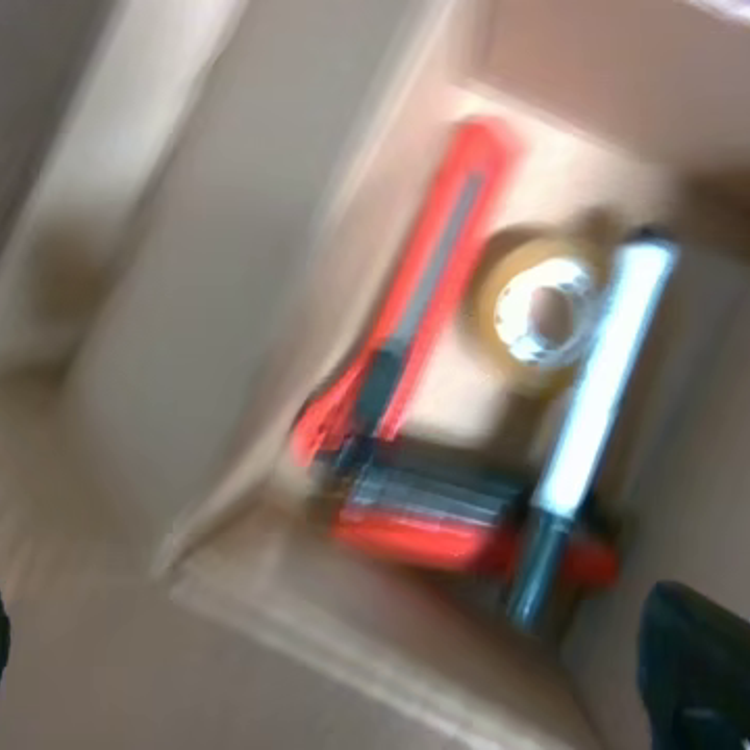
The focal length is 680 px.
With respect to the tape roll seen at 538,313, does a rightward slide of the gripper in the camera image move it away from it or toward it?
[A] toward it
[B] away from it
A

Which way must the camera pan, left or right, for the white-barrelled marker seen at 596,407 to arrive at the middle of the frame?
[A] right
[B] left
A

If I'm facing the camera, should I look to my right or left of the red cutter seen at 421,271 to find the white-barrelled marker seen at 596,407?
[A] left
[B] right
A

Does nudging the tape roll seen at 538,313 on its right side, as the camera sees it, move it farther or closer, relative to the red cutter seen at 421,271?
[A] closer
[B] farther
A

